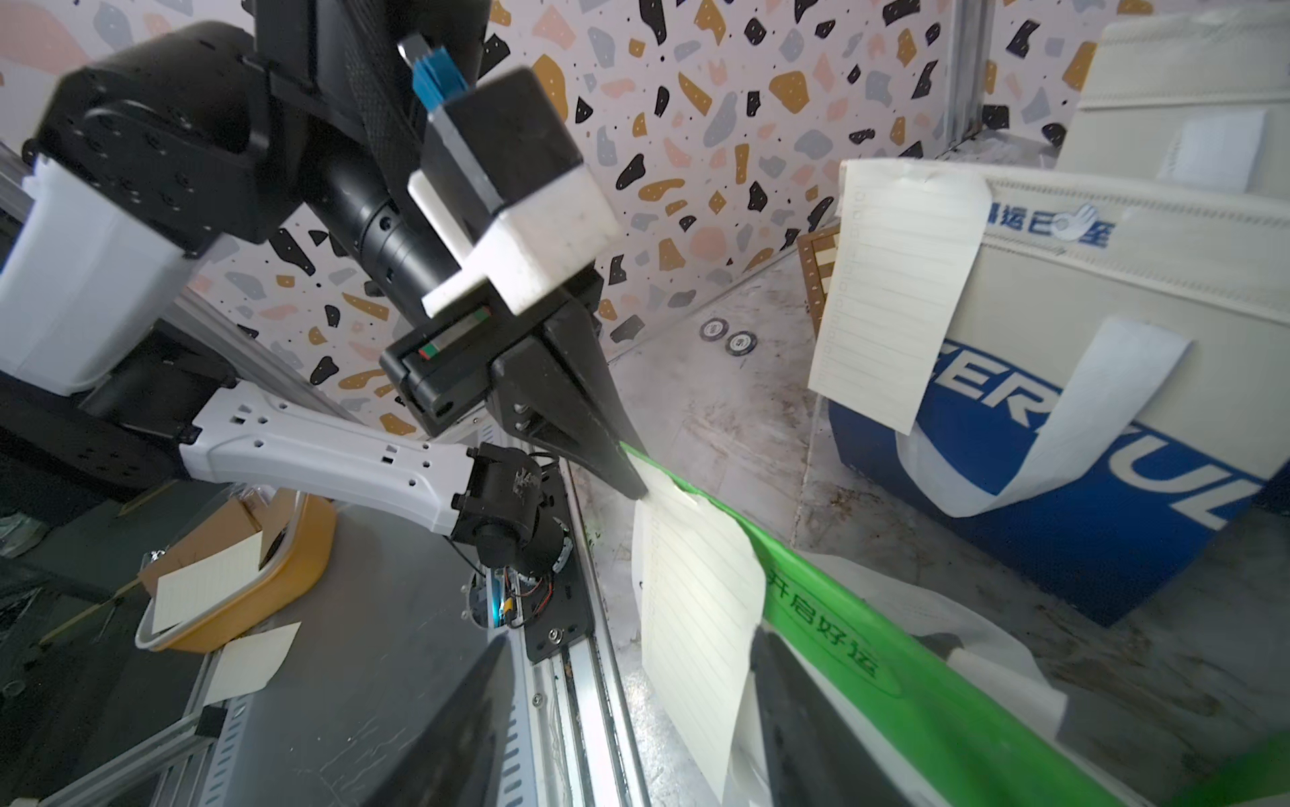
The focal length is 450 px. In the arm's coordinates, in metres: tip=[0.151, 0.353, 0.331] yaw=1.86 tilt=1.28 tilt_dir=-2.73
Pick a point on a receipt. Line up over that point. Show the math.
Receipt: pixel (698, 617)
Spot straight below the gripper: below the picture
Gap right in the picture ≈ -0.010 m
Gap up in the picture ≈ 0.040 m
Picture right, in the arm's axes = (cos(yaw), sin(yaw)) = (cos(1.86), sin(1.86)) = (-0.285, 0.958)
Picture up, in the arm's axes = (-sin(yaw), cos(yaw)) = (-0.958, -0.285)
Move = gap right × picture right + gap up × picture up = -0.010 × (-0.285, 0.958) + 0.040 × (-0.958, -0.285) = (-0.035, -0.021) m
Target = tip + move = (0.151, 0.353) + (-0.035, -0.021) = (0.116, 0.332) m
Length of the move = √((-0.035)² + (-0.021)²) = 0.041 m
Lined up to begin with (within 0.02 m)? 0.041 ≥ 0.02, so no
